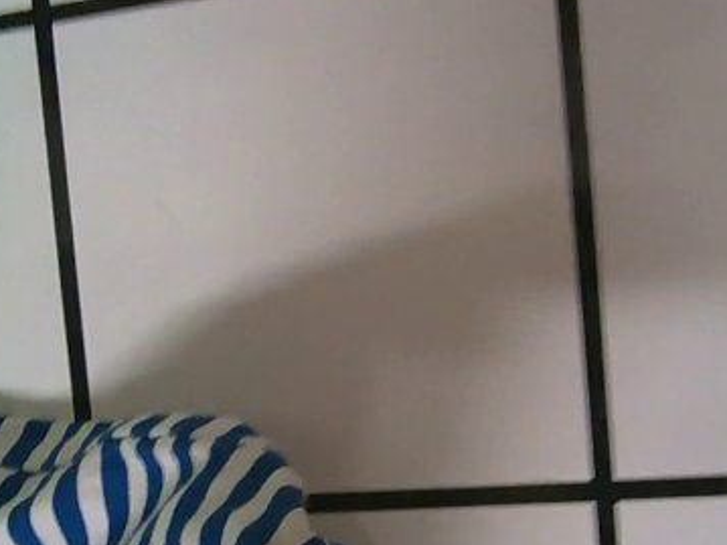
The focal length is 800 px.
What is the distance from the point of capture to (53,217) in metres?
0.159

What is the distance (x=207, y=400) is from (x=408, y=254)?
0.048 metres

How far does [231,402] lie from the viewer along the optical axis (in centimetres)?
15.4

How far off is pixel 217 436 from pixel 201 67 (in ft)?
0.231

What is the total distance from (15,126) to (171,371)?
0.193 feet

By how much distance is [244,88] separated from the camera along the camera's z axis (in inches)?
6.08

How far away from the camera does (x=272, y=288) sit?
15.3cm

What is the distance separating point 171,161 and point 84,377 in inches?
1.84

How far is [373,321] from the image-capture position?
15.0 centimetres

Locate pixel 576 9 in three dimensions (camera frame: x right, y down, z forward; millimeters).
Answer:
(37, -46, 146)

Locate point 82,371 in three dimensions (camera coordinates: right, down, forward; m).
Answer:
(-0.057, 0.020, 0.158)

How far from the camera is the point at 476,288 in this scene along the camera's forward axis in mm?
148

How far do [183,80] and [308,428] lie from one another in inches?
2.80

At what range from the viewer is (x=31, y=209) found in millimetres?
160

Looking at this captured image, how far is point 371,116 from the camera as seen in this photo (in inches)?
5.94

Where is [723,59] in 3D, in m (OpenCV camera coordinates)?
(0.062, -0.036, 0.143)

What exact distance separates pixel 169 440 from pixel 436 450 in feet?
0.165

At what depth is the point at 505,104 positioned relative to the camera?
148mm
